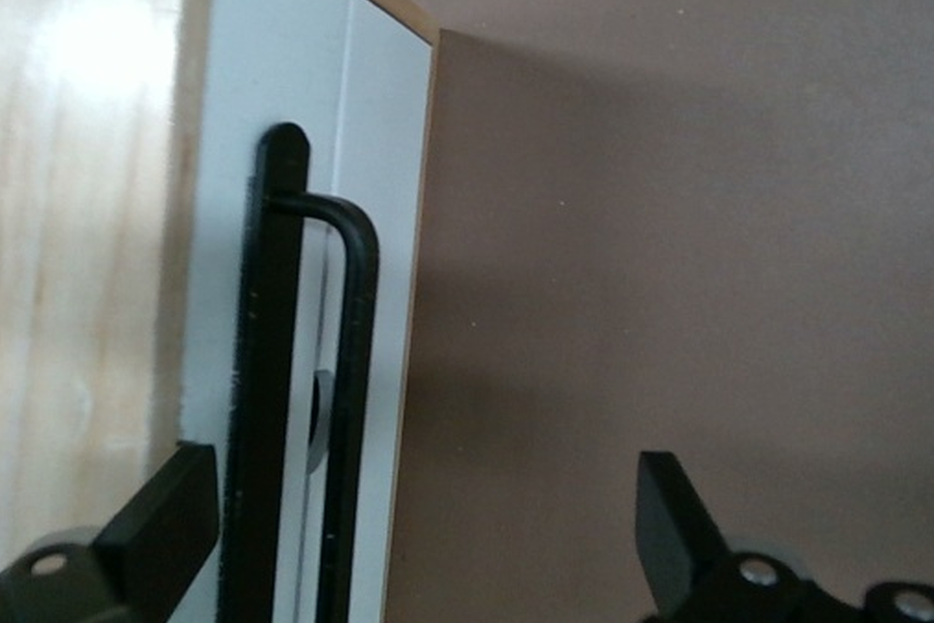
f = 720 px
To be in line with the black U-shaped handle @ (280, 205), the fingertips should slide 46 millimeters to the left.
In the gripper frame, the vertical correction needed to align with the black U-shaped handle @ (280, 205) is 63 millimeters up.
Only counting the approach direction, the black U-shaped handle @ (280, 205) is forward of the fingertip plane by 49 millimeters.
